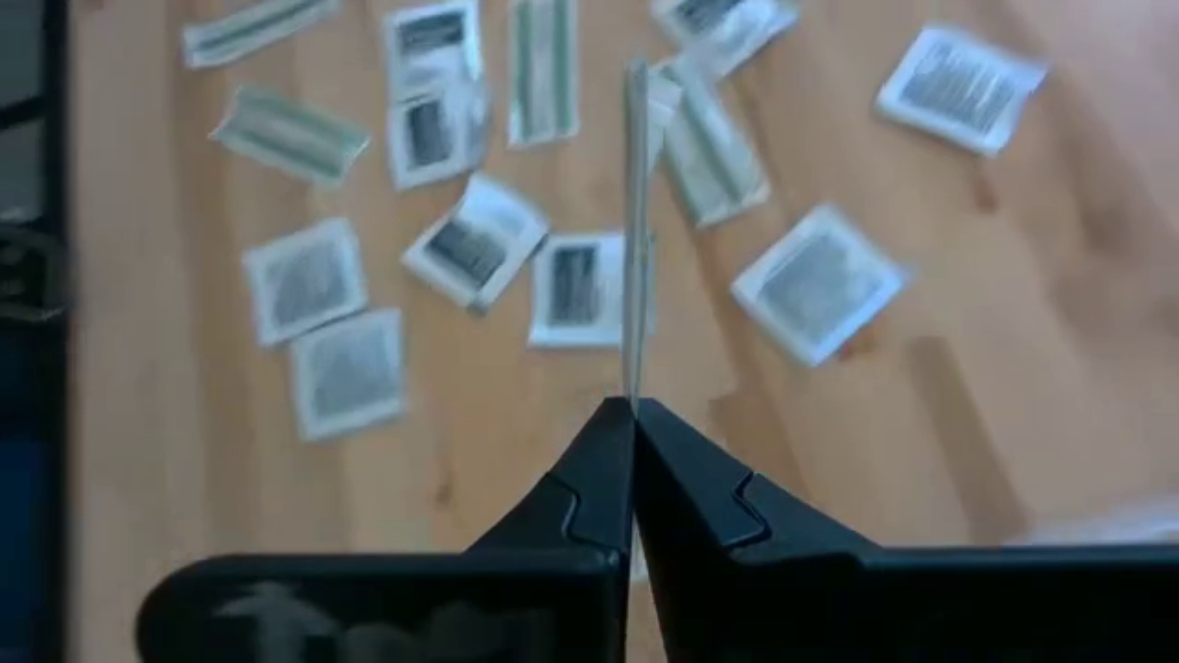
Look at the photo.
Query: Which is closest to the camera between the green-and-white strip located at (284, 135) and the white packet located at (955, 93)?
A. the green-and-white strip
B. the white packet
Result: B
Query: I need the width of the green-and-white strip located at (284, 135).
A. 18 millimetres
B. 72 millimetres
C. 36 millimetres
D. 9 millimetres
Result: C
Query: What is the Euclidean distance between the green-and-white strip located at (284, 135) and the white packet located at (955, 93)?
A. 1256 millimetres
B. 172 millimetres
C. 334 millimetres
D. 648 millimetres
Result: C
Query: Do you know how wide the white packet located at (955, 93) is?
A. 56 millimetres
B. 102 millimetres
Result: A
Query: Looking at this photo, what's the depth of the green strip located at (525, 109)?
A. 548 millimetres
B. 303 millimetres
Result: B
